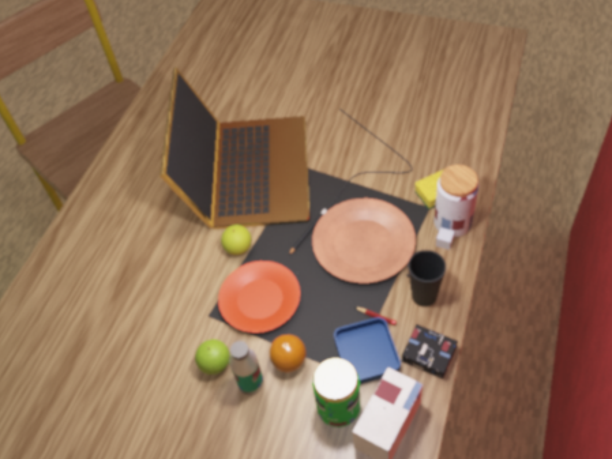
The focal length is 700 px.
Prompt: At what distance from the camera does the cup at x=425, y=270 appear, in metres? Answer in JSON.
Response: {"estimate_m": 1.35}

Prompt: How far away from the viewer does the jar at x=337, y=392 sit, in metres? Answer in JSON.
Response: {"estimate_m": 1.15}

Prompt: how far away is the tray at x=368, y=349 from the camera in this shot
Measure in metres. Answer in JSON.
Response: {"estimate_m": 1.32}

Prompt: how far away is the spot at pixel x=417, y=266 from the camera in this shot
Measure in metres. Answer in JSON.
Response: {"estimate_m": 1.33}

